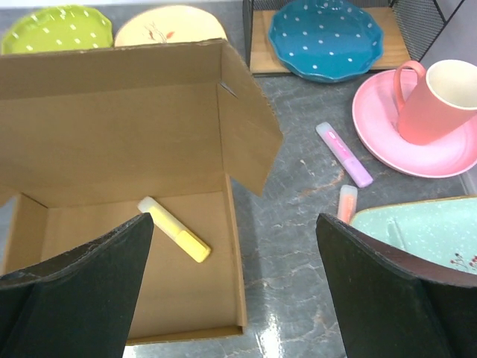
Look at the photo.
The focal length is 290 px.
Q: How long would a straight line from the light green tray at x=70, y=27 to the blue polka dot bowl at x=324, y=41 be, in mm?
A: 472
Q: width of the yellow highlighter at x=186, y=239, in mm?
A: 23
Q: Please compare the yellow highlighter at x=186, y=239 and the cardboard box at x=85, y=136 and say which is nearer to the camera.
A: cardboard box
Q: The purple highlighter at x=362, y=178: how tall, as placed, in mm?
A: 18
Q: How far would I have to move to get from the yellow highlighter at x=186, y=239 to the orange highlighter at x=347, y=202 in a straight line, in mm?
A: 222
